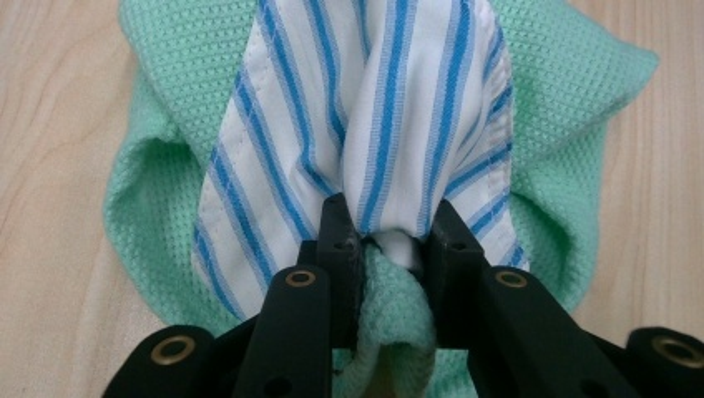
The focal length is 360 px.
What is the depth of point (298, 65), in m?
0.094
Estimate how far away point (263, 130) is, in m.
0.095
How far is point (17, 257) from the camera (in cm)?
10.8
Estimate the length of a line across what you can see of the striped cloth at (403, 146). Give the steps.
True size ≈ 8.0 cm
Endpoints: (210, 163), (511, 137)
Size in the image = √((511 − 210)² + (163 − 137)²) = 302 px
